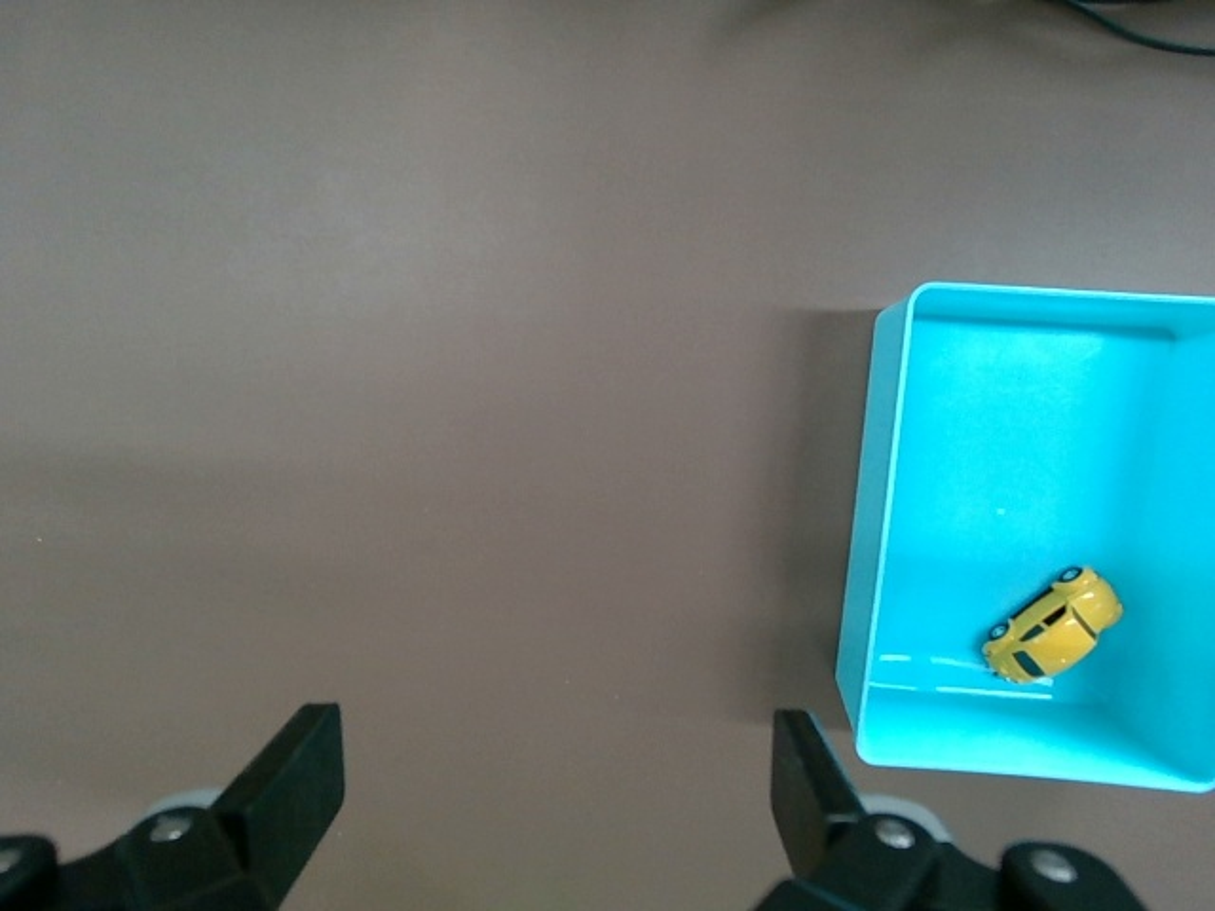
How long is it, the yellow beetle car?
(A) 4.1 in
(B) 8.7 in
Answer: (A)
